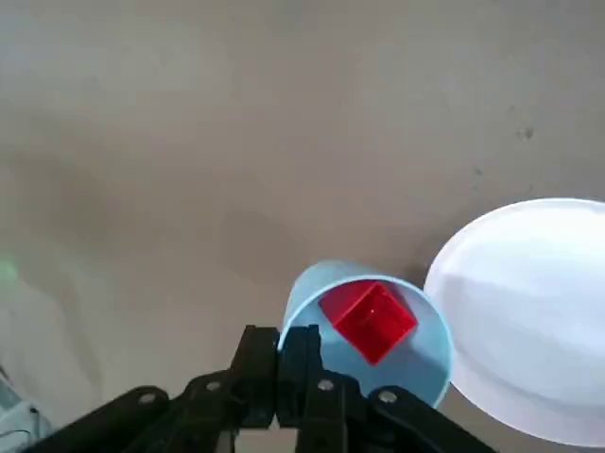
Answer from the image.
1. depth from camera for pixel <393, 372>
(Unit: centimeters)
Its depth is about 17.3 centimeters.
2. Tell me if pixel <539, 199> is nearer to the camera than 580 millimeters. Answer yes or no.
Yes.
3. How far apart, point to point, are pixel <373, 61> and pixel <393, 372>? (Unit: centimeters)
Somewhere around 25.4 centimeters.
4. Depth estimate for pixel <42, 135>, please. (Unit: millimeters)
Approximately 613 millimeters.
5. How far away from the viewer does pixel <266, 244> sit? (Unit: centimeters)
Looks like 40.3 centimeters.
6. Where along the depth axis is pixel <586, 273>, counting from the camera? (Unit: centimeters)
Close to 24.9 centimeters.
